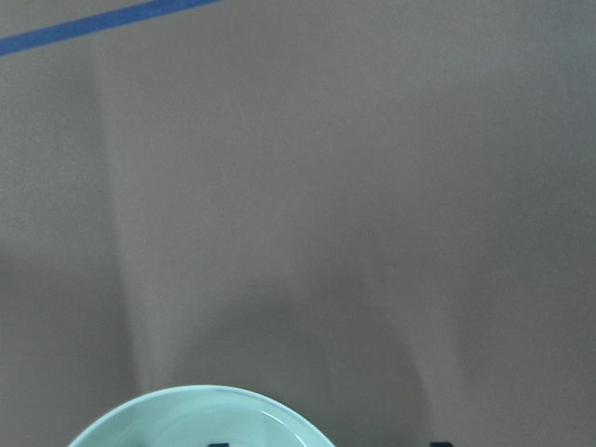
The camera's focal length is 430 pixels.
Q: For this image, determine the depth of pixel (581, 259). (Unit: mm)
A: About 199 millimetres.
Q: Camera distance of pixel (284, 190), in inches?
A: About 8.2 inches.
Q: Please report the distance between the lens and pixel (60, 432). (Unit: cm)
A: About 19.3 centimetres.
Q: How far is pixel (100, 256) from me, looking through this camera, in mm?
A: About 206 millimetres.
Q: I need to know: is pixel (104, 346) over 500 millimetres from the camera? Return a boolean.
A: False
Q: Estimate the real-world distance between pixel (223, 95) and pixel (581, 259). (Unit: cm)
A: About 18.7 centimetres.
